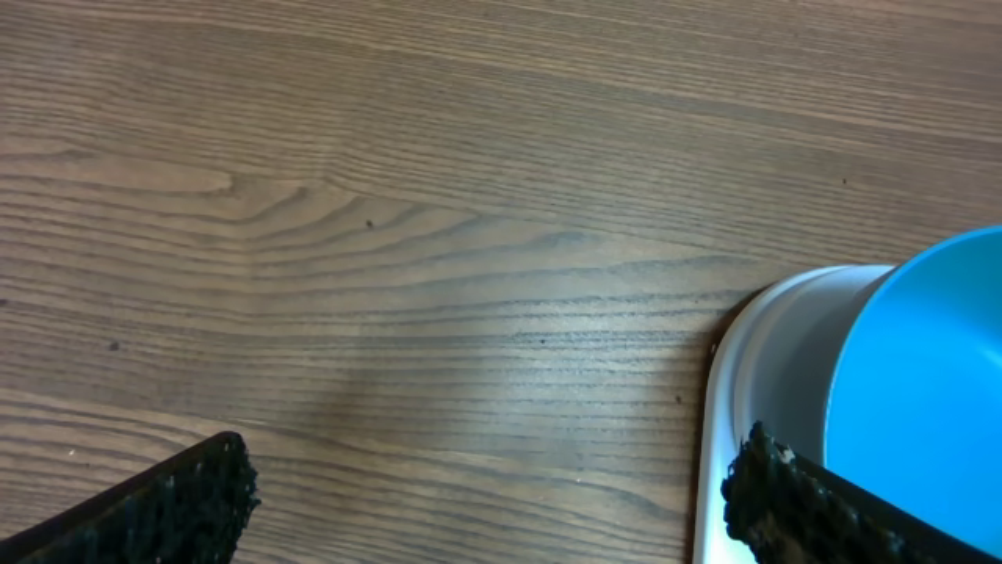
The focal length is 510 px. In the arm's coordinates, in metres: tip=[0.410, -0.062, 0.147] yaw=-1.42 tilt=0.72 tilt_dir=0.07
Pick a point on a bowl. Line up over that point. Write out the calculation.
Bowl: at (940, 376)
Going straight down, the gripper lands at: (476, 437)
Error right in the picture: about 0.195 m
Error up in the picture: about 0.028 m
Picture right, in the arm's axes = (cos(yaw), sin(yaw)) = (cos(-1.42), sin(-1.42)) = (0.150, -0.989)
Picture up, in the arm's axes = (-sin(yaw), cos(yaw)) = (0.989, 0.150)
Move = error right * picture right + error up * picture up = 0.195 * (0.150, -0.989) + 0.028 * (0.989, 0.150) = (0.057, -0.189) m
Goal = tip + move = (0.410, -0.062) + (0.057, -0.189) = (0.467, -0.251) m
Distance to move = sqrt(0.057^2 + (-0.189)^2) = 0.197 m
Lined up already (within 0.02 m)? 0.197 >= 0.02, so no
